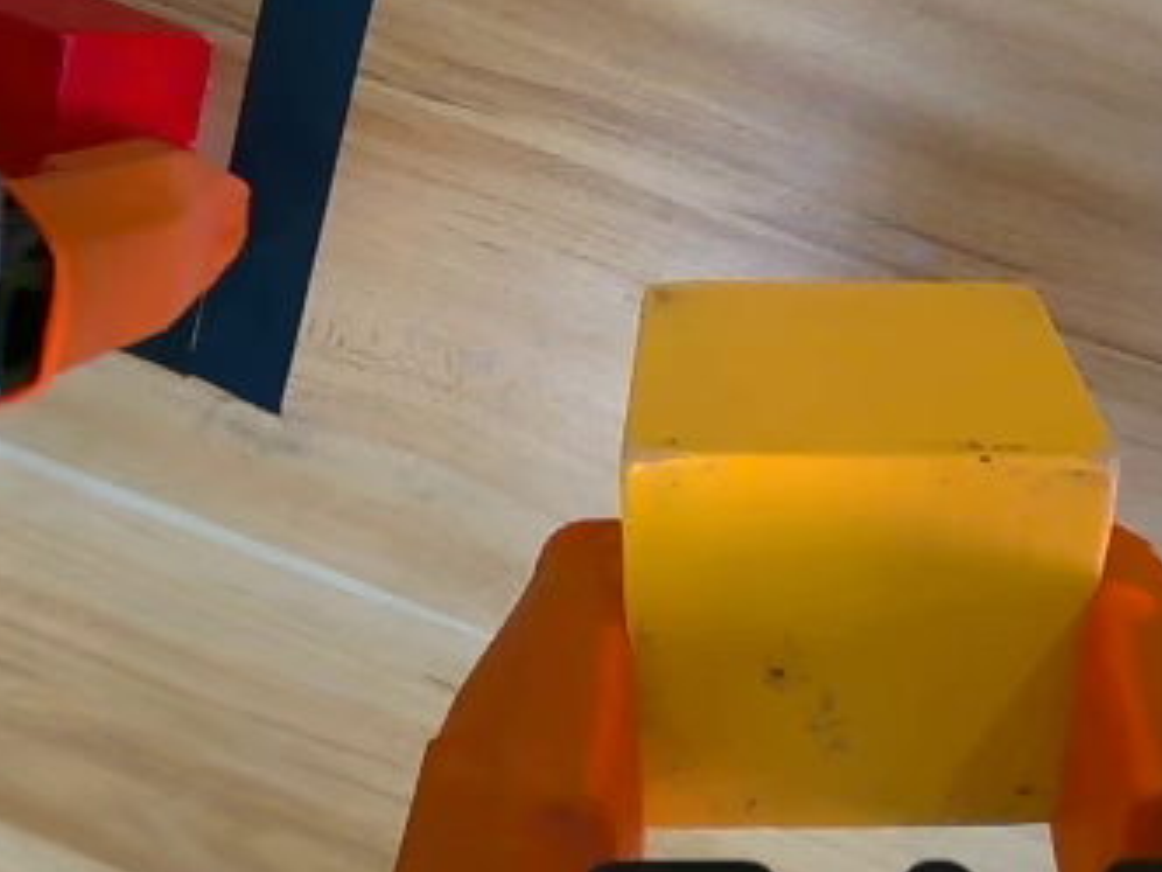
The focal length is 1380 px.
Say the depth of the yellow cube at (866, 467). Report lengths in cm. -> 11.9 cm
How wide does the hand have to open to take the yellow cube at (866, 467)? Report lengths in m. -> 0.043 m
